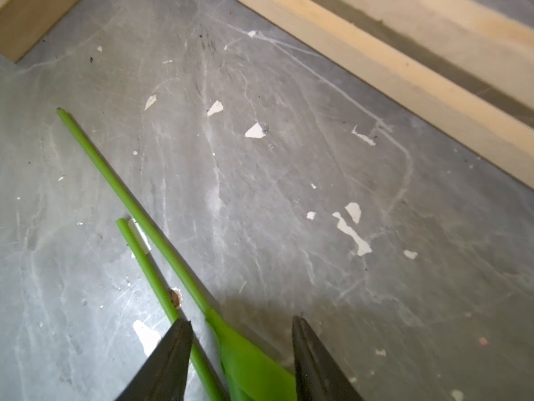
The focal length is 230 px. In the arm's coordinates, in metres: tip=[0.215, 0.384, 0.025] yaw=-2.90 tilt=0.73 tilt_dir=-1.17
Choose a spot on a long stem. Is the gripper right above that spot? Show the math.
Long stem: pixel (123, 194)
Going straight down, the gripper lands at: (241, 322)
Gap right in the picture ≈ -0.069 m
Gap up in the picture ≈ 0.061 m
Picture right, in the arm's axes = (cos(yaw), sin(yaw)) = (cos(-2.90), sin(-2.90)) = (-0.971, -0.239)
Picture up, in the arm's axes = (-sin(yaw), cos(yaw)) = (0.239, -0.971)
Move = gap right * picture right + gap up * picture up = -0.069 * (-0.971, -0.239) + 0.061 * (0.239, -0.971) = (0.082, -0.043) m
New position = tip + move = (0.215, 0.384) + (0.082, -0.043) = (0.297, 0.341) m
Length of the move = sqrt(0.082^2 + (-0.043)^2) = 0.093 m
Lined up (within 0.02 m)? 0.093 >= 0.02, so no
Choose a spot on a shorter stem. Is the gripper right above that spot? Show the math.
Shorter stem: pixel (148, 264)
Going straight down, the gripper lands at: (241, 322)
Gap right in the picture ≈ -0.051 m
Gap up in the picture ≈ 0.025 m
Picture right, in the arm's axes = (cos(yaw), sin(yaw)) = (cos(-2.90), sin(-2.90)) = (-0.971, -0.239)
Picture up, in the arm's axes = (-sin(yaw), cos(yaw)) = (0.239, -0.971)
Move = gap right * picture right + gap up * picture up = -0.051 * (-0.971, -0.239) + 0.025 * (0.239, -0.971) = (0.055, -0.012) m
New position = tip + move = (0.215, 0.384) + (0.055, -0.012) = (0.270, 0.372) m
Length of the move = sqrt(0.055^2 + (-0.012)^2) = 0.056 m
Lined up (within 0.02 m)? 0.056 >= 0.02, so no
